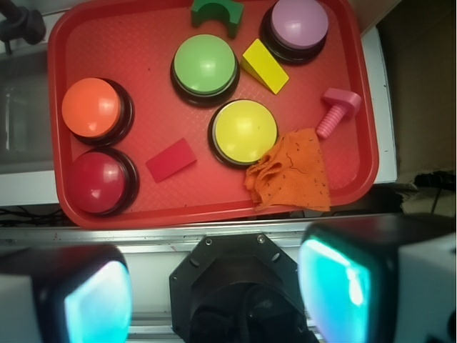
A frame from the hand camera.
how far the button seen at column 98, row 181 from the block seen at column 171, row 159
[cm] 8.7 centimetres.
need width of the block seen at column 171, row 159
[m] 0.032 metres.
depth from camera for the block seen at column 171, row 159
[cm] 29.4 centimetres.
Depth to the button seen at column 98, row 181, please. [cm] 26.3 centimetres.
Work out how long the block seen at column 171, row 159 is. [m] 0.061 metres.
